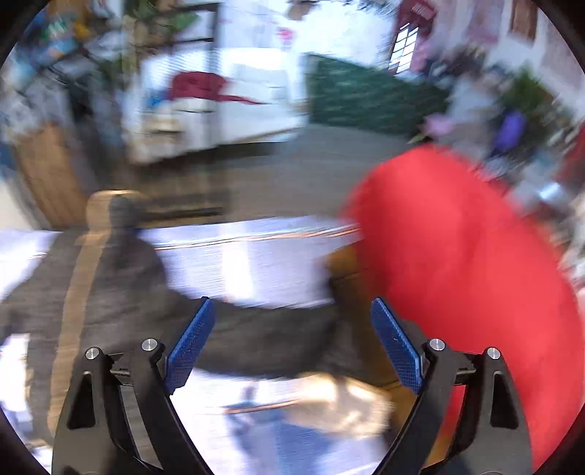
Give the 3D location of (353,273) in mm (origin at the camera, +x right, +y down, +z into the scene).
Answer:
(108, 58, 395)

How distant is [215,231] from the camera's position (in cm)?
44.0

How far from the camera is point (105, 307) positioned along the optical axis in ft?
0.76

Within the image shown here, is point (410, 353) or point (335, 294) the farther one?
point (335, 294)

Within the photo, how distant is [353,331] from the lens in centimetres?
33.5

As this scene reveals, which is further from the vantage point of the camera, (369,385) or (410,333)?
(369,385)

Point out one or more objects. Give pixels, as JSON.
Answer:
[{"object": "black jacket", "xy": [110, 292]}]

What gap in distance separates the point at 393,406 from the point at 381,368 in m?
0.07

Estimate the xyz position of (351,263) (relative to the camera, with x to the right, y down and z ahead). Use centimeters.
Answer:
(10.3, 4.1, 39.1)

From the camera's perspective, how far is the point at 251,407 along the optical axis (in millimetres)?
247

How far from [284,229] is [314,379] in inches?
11.57

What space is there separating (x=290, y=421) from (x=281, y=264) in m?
0.27

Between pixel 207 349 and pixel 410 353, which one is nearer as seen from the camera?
pixel 410 353

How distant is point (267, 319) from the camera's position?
0.34 meters

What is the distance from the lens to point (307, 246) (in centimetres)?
43.9

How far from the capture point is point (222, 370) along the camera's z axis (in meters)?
0.28

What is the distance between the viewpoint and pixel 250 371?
0.28 m

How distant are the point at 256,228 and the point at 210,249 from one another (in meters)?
0.10
